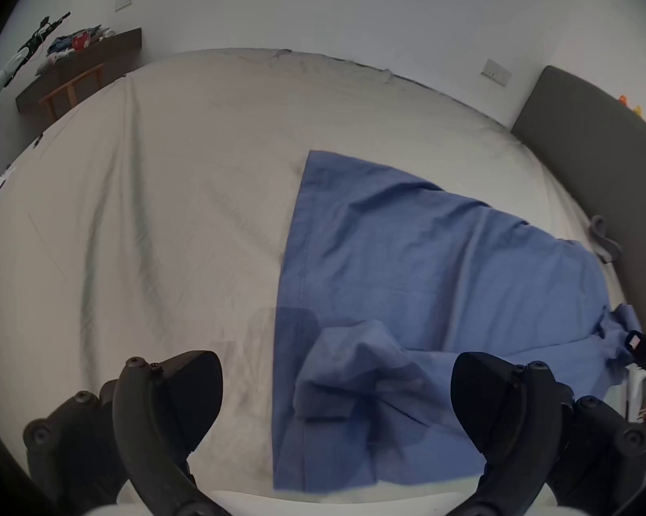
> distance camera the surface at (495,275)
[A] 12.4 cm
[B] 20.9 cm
B
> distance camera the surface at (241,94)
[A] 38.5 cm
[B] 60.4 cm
A
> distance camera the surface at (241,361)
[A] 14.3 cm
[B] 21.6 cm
A
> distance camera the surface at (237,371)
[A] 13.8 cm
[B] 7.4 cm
A
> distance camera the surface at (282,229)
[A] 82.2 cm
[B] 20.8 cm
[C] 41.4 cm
B
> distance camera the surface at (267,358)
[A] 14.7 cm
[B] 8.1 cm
A
